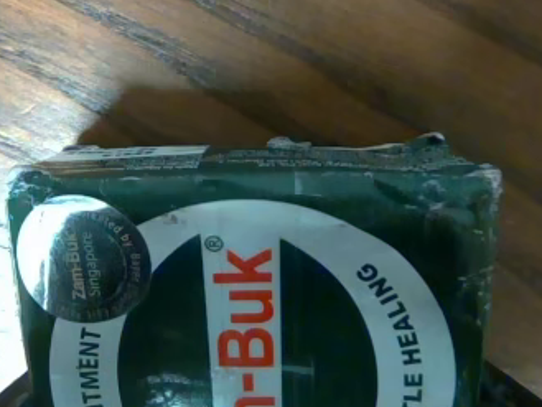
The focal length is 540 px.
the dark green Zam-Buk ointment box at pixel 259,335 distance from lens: 6.9 centimetres
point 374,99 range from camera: 8.7 centimetres
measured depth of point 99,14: 8.3 centimetres
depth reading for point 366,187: 6.5 centimetres
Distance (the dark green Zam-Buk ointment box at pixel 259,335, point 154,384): 1.6 centimetres
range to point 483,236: 6.7 centimetres
